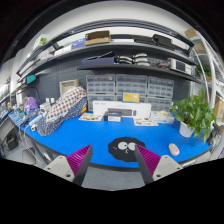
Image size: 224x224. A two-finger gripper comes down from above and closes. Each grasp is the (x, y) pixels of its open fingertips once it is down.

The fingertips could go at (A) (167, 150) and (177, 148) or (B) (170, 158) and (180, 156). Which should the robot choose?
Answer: A

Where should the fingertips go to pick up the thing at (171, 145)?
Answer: [[170, 154], [178, 154]]

